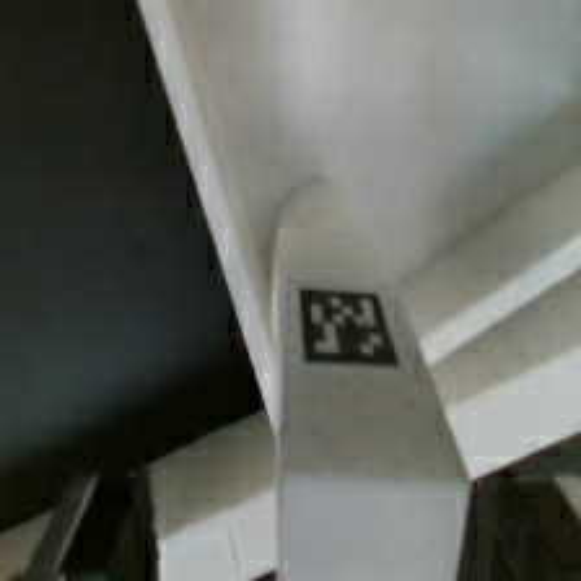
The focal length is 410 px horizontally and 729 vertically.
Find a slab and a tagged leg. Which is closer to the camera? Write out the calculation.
Slab: at (390, 130), depth ≈ 14.3 cm
Tagged leg: at (346, 333), depth ≈ 8.9 cm
Comparison: 8.9 < 14.3
Closer: tagged leg
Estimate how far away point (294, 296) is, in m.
0.10
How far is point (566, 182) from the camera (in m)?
0.14
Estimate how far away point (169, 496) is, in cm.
15.9
